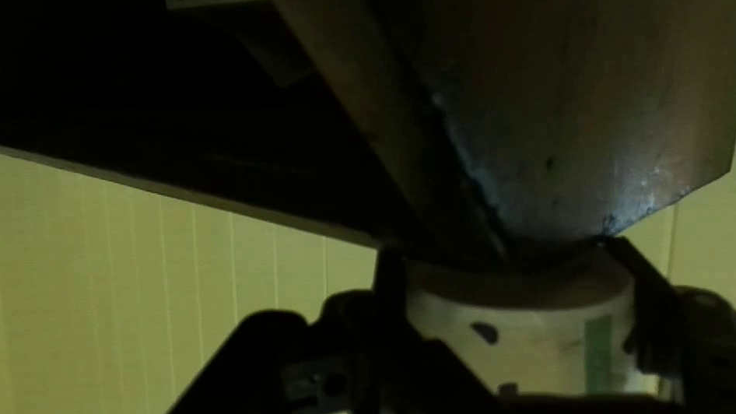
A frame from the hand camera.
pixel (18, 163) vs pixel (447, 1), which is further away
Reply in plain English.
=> Pixel (18, 163), it's more distant.
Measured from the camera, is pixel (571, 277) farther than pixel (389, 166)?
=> yep
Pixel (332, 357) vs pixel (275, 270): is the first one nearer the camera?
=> yep
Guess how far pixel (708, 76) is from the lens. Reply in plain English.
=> Maybe 22.3 centimeters.
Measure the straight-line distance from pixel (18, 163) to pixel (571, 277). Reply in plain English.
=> It's about 120.4 centimeters.
